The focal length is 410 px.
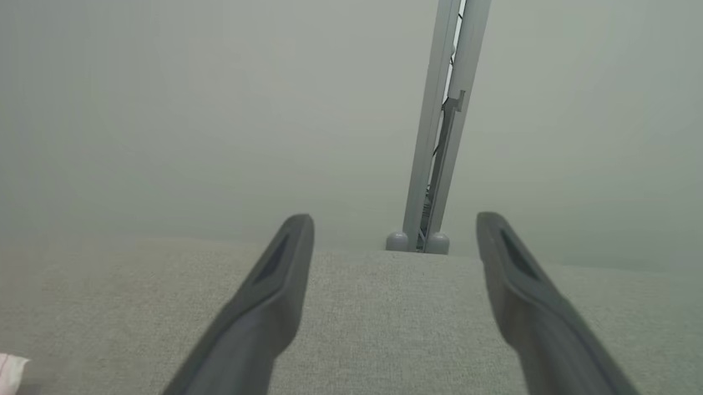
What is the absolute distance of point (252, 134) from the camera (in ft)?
2.207

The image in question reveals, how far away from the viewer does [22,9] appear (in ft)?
2.017

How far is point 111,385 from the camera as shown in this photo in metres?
0.261

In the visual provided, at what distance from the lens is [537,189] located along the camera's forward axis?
69.0 cm

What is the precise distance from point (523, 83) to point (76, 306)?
0.617m

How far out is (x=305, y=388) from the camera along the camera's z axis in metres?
0.263

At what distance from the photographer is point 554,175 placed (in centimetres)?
67.6

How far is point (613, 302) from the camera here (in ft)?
1.221

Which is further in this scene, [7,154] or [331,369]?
[7,154]

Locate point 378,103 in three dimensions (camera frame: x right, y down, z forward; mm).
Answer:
(44, -146, 637)

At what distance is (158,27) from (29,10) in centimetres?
18.2

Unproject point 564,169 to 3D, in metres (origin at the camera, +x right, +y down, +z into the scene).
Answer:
(0.371, -0.048, 0.669)

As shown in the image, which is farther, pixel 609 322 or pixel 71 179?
pixel 71 179

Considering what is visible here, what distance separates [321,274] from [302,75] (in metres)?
0.353

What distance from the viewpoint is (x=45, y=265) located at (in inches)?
15.07

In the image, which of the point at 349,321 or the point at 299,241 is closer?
the point at 299,241

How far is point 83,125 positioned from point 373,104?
0.457m

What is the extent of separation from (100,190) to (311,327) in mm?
581

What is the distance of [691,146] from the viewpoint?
62.9cm

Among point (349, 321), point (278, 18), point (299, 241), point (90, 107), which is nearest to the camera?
point (299, 241)

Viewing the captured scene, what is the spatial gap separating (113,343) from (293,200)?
0.440 metres

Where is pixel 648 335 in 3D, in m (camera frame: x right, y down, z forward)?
(0.259, 0.121, 0.323)

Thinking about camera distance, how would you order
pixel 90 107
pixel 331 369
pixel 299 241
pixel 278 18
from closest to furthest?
pixel 299 241 → pixel 331 369 → pixel 278 18 → pixel 90 107
